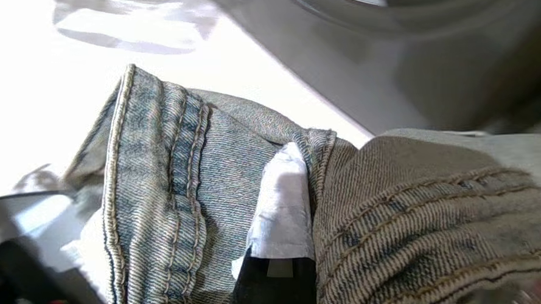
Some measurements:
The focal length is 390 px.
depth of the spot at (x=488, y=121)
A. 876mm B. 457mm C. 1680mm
B

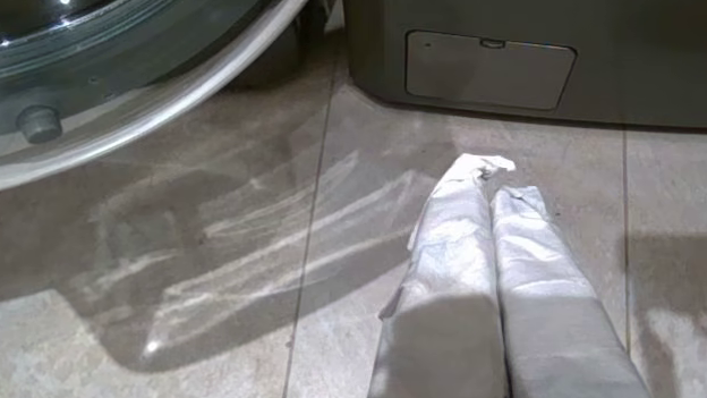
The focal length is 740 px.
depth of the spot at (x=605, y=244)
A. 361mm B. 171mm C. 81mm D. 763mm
D

